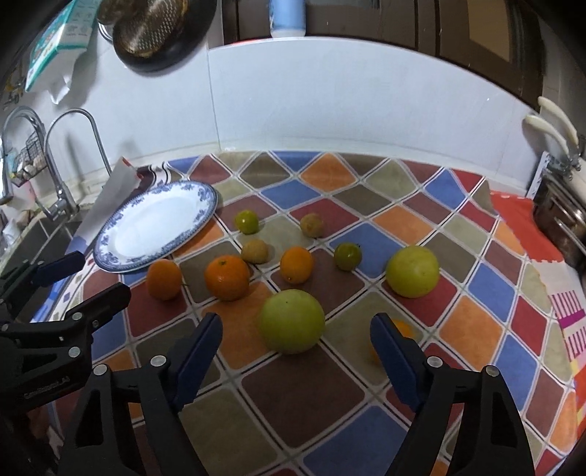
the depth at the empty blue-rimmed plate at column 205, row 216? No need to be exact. 28 centimeters
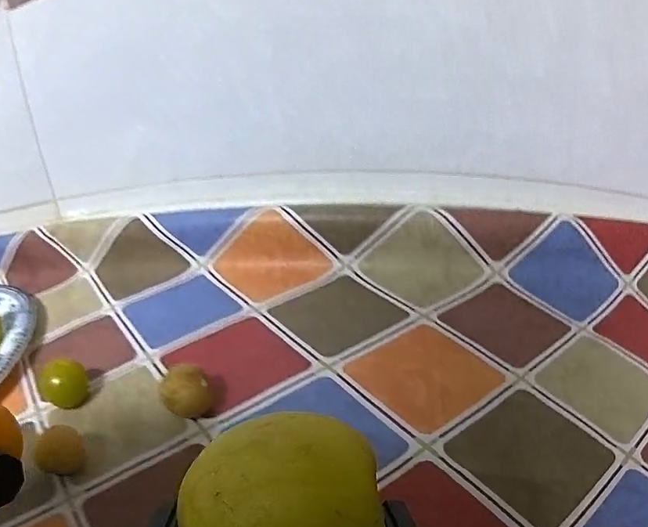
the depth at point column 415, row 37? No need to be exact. 31 centimeters
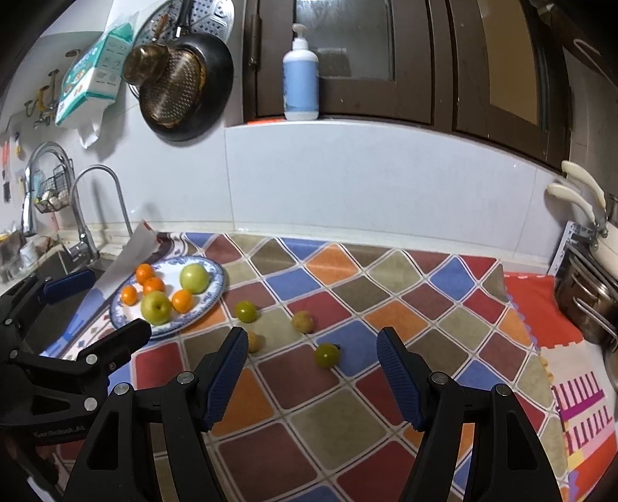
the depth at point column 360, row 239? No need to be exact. 41 centimeters
